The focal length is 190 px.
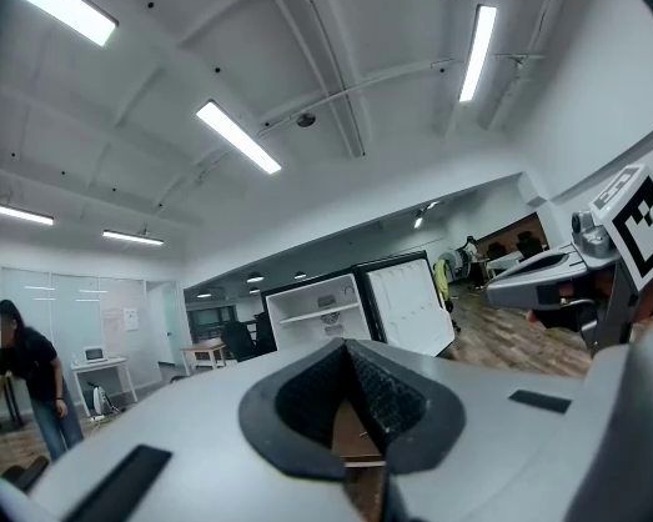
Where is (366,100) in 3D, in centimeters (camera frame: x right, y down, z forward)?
(52.3, -223.9, 206.8)

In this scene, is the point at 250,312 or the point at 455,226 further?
the point at 250,312

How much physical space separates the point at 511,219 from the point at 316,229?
168.66 inches

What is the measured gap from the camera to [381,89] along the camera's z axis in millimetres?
1895

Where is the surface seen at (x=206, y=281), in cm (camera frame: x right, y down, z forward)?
(-290.0, 51.8, 418.3)

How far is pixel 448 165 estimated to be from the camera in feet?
8.719

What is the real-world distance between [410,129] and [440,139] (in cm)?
60.2

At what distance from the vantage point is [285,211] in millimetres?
3539

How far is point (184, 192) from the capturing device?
3143mm

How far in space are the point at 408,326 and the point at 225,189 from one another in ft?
13.293

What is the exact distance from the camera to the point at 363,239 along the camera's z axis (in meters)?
4.501

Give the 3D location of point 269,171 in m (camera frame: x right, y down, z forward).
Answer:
(-0.748, -1.133, 2.217)

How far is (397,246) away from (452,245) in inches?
56.72

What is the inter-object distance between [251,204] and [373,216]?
99.70 inches

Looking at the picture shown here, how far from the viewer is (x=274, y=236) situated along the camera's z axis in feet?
11.879

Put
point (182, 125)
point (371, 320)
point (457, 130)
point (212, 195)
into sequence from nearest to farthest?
point (371, 320)
point (182, 125)
point (457, 130)
point (212, 195)

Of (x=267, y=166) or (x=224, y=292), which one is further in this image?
(x=224, y=292)

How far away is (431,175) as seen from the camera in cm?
276.9

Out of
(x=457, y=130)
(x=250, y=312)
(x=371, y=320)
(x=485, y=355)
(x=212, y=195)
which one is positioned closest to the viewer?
(x=371, y=320)

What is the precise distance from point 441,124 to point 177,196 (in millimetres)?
5175

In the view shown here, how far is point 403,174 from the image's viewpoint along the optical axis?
9.545 feet

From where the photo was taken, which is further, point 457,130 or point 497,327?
point 457,130

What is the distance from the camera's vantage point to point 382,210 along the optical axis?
3.045 meters
